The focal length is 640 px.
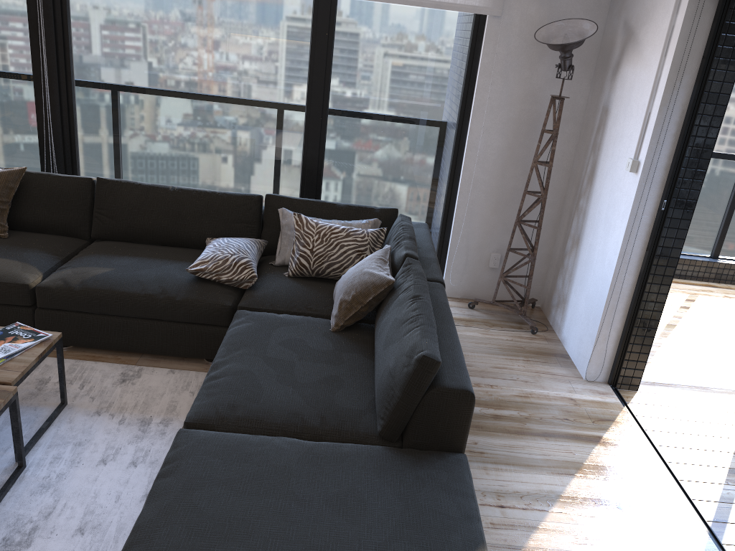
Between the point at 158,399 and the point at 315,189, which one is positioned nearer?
the point at 158,399

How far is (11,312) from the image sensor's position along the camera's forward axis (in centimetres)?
309

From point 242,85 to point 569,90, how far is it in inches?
78.8

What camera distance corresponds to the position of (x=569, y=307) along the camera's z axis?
151 inches

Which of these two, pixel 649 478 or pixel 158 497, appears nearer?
pixel 158 497

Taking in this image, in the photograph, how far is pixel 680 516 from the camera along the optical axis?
253 cm

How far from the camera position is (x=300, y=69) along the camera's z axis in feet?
12.8

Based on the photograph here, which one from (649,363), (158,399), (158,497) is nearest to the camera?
(158,497)

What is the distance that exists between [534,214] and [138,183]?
8.08ft

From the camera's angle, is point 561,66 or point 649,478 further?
point 561,66

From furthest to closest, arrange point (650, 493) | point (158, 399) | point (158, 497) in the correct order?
point (158, 399), point (650, 493), point (158, 497)

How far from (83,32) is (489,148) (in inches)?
101

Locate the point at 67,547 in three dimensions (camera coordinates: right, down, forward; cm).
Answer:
(-97, 85, 205)

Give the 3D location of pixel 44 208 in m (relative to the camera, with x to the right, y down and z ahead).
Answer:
(-1.83, -0.44, 3.62)

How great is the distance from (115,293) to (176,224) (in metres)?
0.69

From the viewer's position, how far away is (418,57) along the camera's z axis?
3872mm

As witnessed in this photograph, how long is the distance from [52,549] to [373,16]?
10.4ft

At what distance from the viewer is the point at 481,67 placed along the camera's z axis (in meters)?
3.81

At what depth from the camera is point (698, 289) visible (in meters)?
5.20

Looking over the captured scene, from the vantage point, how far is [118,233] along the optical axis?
11.9 ft

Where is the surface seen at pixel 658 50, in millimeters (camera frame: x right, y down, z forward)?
(1373, -1108, 3002)

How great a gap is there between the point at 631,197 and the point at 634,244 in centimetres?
24

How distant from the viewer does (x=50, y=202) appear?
11.9 feet
